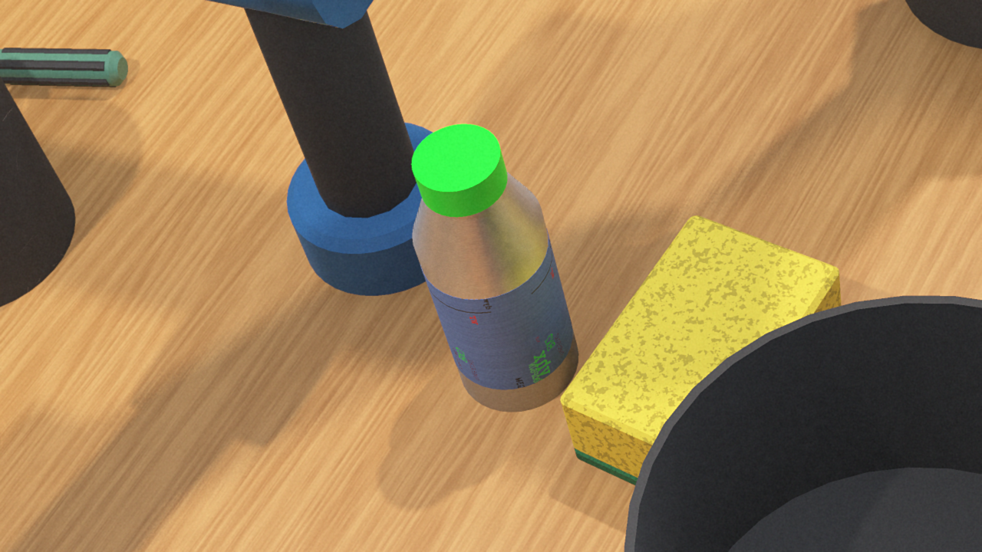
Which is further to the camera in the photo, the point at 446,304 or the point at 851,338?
the point at 446,304

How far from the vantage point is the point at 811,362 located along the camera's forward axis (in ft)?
1.84

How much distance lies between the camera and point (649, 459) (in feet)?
1.73

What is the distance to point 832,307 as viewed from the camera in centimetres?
63.6

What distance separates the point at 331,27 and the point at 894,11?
267 mm

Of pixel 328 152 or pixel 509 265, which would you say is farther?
pixel 328 152

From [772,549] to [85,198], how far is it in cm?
34.8

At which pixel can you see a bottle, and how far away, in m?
(491,272), 0.600 m

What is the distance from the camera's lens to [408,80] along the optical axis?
785mm

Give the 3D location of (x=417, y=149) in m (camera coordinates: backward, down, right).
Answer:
(-0.593, -0.042, -0.024)

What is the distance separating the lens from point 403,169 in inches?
26.99

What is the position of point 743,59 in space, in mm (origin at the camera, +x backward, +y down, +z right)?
(-754, -92, 107)

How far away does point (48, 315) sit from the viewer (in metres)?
0.74

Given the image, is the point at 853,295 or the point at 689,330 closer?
the point at 689,330

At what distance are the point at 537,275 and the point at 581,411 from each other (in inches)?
1.94

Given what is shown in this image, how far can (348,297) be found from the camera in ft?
2.34

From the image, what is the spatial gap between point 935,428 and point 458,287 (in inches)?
6.58

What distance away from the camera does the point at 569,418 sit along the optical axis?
0.62 metres
